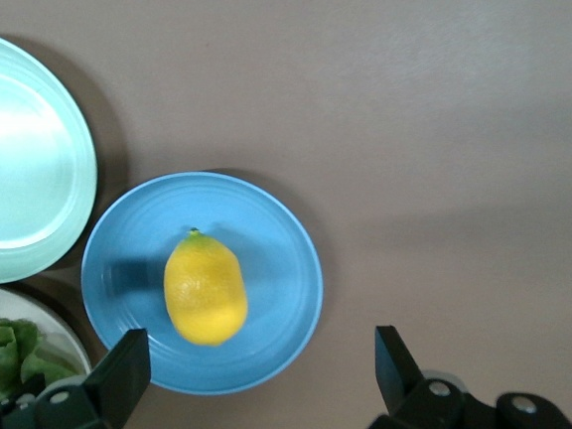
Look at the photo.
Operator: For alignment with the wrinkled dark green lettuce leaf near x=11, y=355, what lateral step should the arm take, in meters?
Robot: About 0.228 m left, I think.
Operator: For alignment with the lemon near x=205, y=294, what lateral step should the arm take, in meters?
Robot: About 0.049 m left, I think.
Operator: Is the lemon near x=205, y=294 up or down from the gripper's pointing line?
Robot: Go down.
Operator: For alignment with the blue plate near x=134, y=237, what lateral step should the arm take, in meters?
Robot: About 0.118 m left, I think.
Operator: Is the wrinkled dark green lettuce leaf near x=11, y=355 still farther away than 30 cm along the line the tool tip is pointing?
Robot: No.
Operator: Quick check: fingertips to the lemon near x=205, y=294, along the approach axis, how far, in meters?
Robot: 0.113 m more.
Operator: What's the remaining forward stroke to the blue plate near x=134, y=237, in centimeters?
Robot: About 16.3 cm along the axis.
